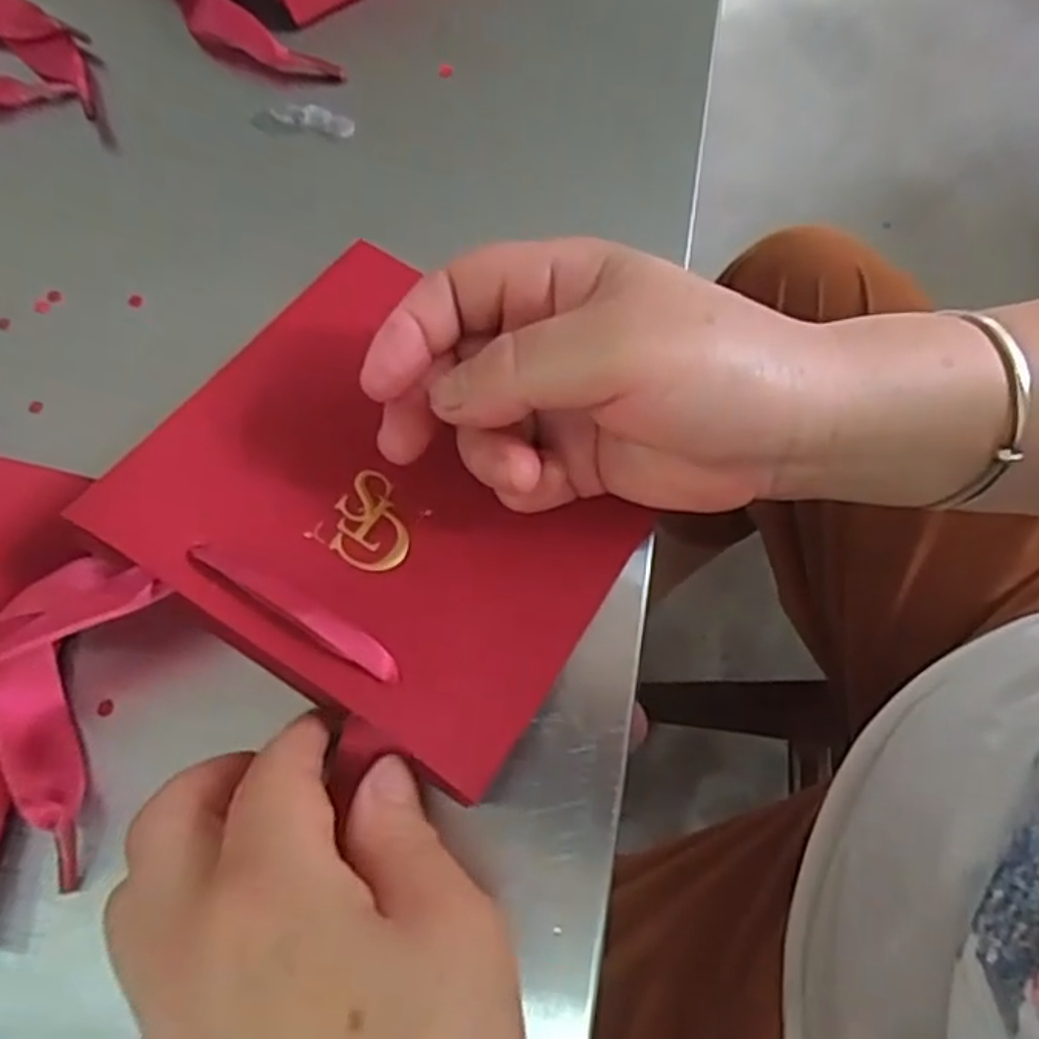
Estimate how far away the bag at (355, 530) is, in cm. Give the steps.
Edges: (190, 395), (554, 684)
True size ≈ 14.3 cm
Size in the image = √((554 - 190)² + (684 - 395)²) = 465 px
Focal length ≈ 860 px
Depth = focal length · true size / size in the image = 860 · 14.3 / 465 = 26.4 cm
